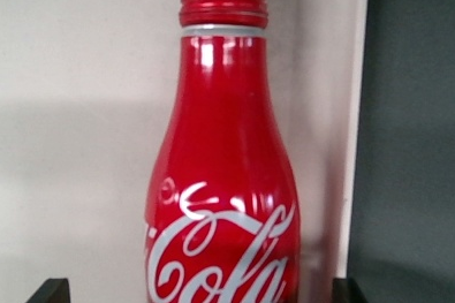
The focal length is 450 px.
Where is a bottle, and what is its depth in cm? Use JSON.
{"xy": [225, 236], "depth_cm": 13.2}
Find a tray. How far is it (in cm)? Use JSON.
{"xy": [22, 30], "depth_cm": 19.6}
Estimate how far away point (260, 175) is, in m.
0.14
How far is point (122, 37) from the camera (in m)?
0.19
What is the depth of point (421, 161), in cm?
17.0
